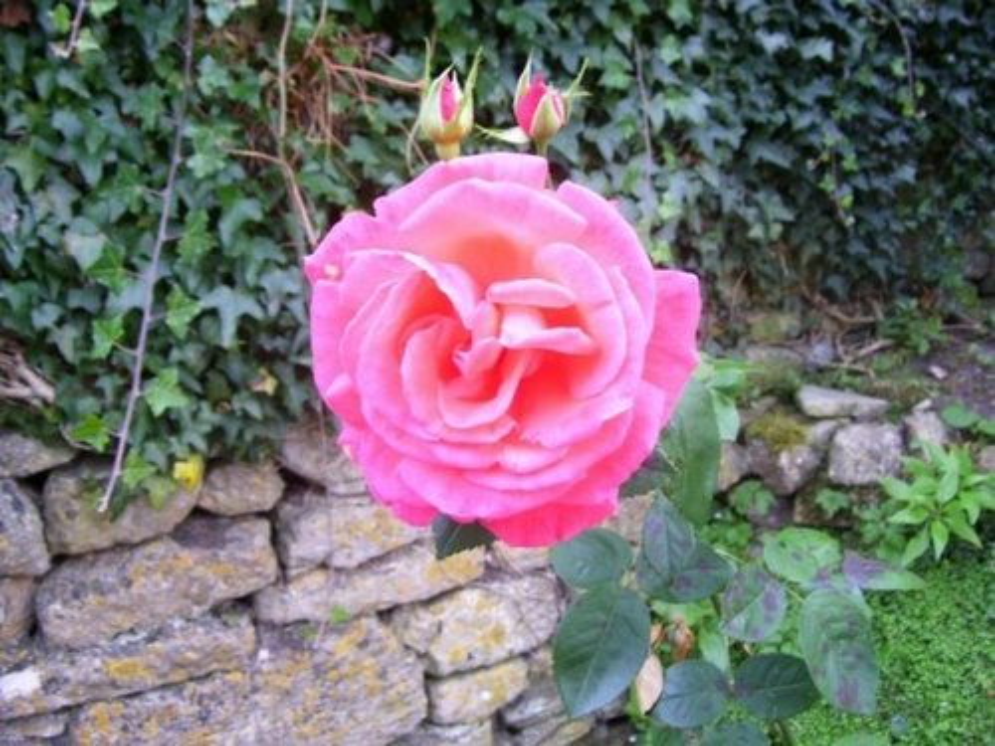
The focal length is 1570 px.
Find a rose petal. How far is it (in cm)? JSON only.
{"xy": [488, 227], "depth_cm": 45.6}
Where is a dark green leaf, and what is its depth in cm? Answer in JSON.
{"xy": [693, 452], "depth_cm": 55.0}
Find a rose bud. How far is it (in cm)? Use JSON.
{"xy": [446, 114], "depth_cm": 53.5}
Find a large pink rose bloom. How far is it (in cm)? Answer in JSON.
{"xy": [498, 349], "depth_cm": 45.1}
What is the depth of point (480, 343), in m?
0.449
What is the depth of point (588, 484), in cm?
45.2
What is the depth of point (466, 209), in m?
0.453
